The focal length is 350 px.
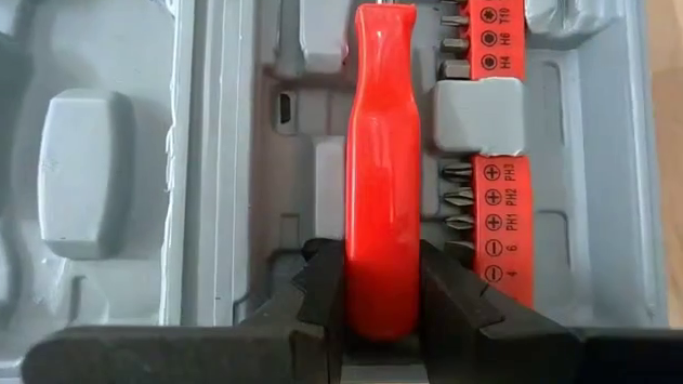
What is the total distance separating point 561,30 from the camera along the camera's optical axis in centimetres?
10.6

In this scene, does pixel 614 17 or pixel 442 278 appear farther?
pixel 614 17

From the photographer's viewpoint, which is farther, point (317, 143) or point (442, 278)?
point (317, 143)

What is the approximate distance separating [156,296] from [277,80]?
7.1 centimetres

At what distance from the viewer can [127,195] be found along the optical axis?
0.100 metres

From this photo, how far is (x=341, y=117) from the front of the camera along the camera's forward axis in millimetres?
106

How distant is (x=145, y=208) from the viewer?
100mm

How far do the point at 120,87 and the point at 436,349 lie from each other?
0.112m

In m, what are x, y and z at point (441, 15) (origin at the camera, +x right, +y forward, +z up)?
(0.030, 0.107, 0.054)

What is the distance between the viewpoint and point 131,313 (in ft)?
0.318

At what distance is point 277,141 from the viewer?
0.346 feet

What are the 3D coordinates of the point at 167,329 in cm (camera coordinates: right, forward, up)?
(-1.8, 3.6, -1.4)

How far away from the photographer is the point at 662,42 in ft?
0.418

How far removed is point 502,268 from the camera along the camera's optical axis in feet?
0.315

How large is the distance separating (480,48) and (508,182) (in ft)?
0.131

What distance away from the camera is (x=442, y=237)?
0.335ft

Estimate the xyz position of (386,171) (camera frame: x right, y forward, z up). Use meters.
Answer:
(0.011, 0.087, 0.005)

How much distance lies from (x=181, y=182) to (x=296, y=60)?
0.157 ft

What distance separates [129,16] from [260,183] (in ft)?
0.208

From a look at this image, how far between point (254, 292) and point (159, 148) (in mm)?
50
